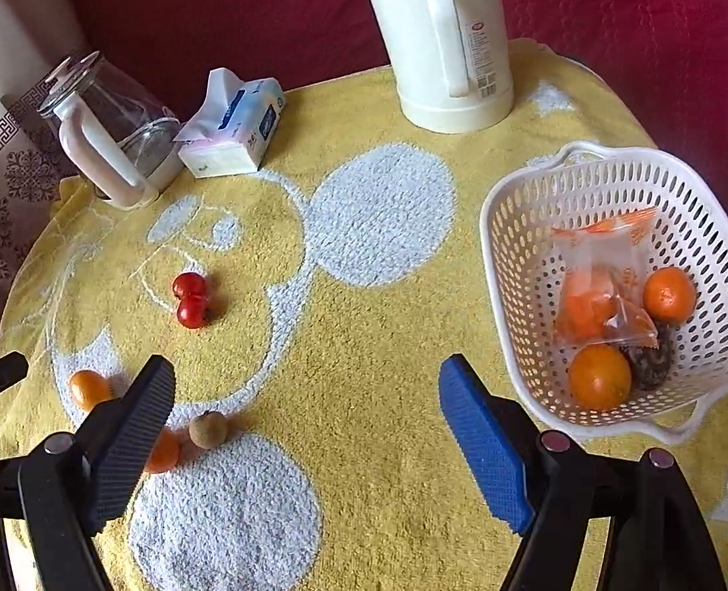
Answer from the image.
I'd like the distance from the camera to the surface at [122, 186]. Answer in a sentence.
From the viewpoint of this photo, the surface at [122, 186] is 36.9 centimetres away.
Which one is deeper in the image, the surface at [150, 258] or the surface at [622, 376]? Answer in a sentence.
Out of the surface at [622, 376] and the surface at [150, 258], the one further from the camera is the surface at [150, 258].
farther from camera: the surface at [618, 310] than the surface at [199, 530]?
No.
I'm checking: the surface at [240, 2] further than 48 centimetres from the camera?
Yes.
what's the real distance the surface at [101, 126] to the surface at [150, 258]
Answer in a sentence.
In the real scene, the surface at [101, 126] and the surface at [150, 258] are separated by 16.5 centimetres, point to point.
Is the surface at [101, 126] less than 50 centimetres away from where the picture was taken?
Yes.
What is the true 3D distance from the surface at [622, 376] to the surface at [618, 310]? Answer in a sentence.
Measured in 3D, the distance from the surface at [622, 376] to the surface at [618, 310] is 3.6 centimetres.
